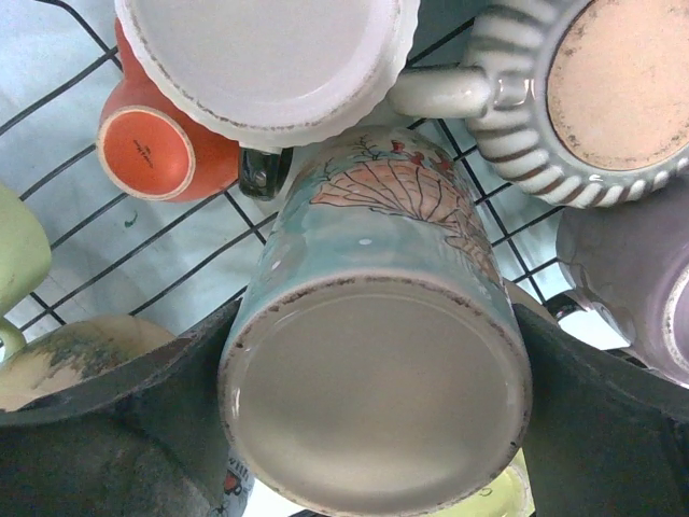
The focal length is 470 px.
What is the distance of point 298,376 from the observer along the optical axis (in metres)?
0.11

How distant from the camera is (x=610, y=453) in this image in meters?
0.07

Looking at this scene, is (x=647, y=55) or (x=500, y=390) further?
(x=647, y=55)

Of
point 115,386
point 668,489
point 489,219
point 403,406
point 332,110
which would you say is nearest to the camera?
point 668,489

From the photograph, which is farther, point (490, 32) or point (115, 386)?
point (490, 32)

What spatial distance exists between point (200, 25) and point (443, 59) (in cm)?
13.4

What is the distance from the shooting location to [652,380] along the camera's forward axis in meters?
0.08

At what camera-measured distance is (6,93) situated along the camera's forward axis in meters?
0.26

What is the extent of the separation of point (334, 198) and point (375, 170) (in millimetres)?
19

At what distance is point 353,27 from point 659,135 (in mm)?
109

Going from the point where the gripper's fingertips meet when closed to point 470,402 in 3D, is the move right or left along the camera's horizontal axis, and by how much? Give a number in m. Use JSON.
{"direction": "right", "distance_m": 0.018}

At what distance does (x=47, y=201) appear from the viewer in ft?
0.93

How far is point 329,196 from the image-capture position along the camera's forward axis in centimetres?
13.3

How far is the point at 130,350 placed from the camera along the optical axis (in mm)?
237

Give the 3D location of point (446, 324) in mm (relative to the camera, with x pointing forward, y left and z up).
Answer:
(97, -22, -14)

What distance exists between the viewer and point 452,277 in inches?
3.86

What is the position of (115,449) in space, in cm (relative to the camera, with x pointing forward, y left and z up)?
(7.3, 3.4, -2.9)

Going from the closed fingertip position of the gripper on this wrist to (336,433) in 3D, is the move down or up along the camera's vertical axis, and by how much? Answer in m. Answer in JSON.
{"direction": "down", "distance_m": 0.025}

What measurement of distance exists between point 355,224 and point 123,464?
0.219 feet

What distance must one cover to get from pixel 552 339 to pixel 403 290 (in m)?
0.04

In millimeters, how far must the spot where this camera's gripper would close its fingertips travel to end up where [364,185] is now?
41

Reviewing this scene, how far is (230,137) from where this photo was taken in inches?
5.76

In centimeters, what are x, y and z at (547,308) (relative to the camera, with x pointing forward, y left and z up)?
(24.6, -11.1, -2.7)

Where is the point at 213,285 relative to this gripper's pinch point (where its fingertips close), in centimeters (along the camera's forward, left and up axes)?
(14.6, 9.1, 0.0)

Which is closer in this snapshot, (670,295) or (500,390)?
(500,390)

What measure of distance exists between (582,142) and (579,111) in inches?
0.42

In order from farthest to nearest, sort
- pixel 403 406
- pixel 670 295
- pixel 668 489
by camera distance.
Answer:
1. pixel 670 295
2. pixel 403 406
3. pixel 668 489
